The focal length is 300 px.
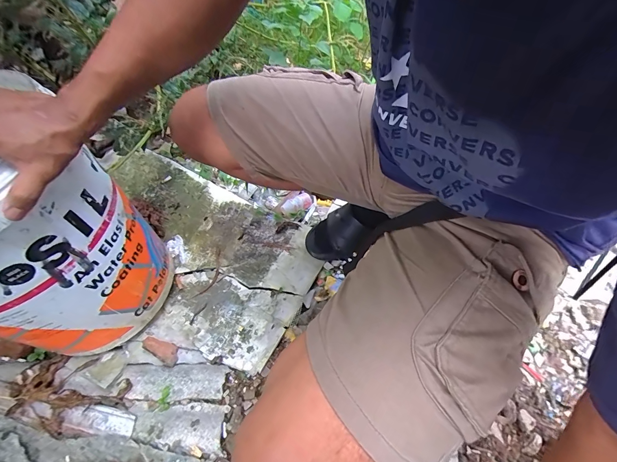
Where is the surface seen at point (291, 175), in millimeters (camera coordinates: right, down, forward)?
(-27, -87, 469)

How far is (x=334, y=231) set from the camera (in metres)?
0.651

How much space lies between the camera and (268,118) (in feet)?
1.376

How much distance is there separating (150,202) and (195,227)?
14.1 cm

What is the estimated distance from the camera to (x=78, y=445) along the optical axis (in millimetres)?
450

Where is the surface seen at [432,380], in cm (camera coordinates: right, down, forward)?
(9.4, 11.4, 22.9)

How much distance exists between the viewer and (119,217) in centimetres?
45.6

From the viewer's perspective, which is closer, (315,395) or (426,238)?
(315,395)

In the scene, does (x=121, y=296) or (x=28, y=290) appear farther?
(x=121, y=296)

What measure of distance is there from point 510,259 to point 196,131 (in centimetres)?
43.3

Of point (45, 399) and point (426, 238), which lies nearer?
point (426, 238)

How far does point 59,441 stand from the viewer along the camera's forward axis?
449 millimetres

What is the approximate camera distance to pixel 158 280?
1.831 ft

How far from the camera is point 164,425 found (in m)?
0.473

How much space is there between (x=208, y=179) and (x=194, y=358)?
1.402 ft

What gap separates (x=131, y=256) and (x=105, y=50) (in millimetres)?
298

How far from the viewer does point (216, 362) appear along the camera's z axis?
1.776ft

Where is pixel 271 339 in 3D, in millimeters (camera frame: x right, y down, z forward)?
(-69, 202, 562)

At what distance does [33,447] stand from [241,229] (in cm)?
48.7

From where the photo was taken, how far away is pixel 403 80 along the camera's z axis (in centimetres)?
25.7

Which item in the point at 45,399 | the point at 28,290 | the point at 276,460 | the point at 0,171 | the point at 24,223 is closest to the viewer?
the point at 276,460

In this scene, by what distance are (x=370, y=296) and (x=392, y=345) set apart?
51 mm

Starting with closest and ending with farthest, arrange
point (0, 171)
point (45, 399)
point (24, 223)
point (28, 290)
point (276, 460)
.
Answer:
point (276, 460)
point (0, 171)
point (24, 223)
point (28, 290)
point (45, 399)
